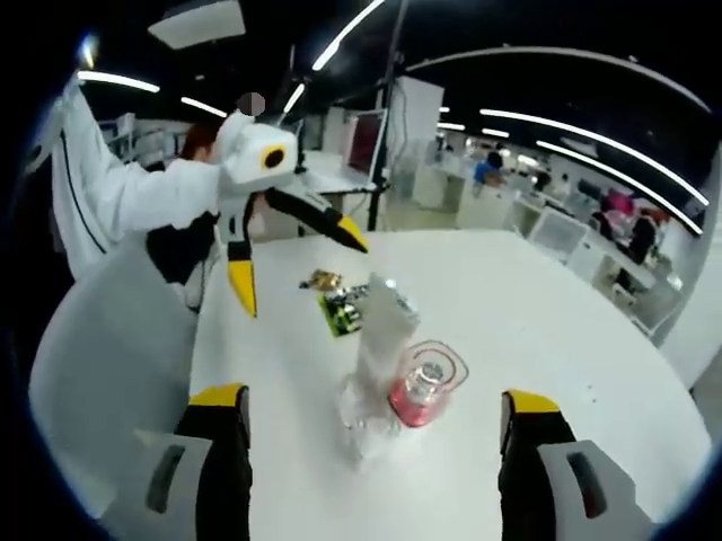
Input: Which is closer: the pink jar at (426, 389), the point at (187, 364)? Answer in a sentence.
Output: Comparing the pink jar at (426, 389) and the point at (187, 364), the smaller distance from the camera belongs to the pink jar at (426, 389).
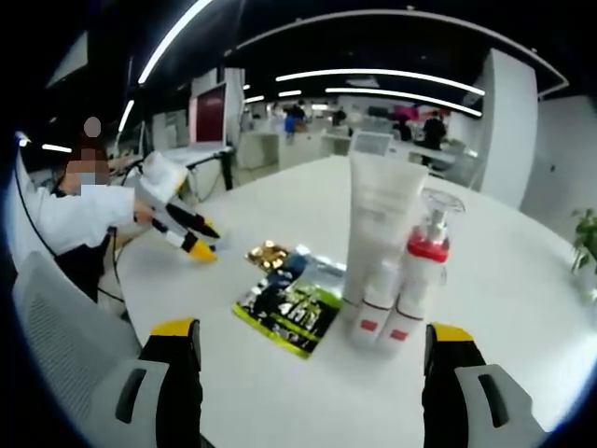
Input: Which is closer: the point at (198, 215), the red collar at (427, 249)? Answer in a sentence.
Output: Comparing the point at (198, 215) and the red collar at (427, 249), the smaller distance from the camera belongs to the red collar at (427, 249).
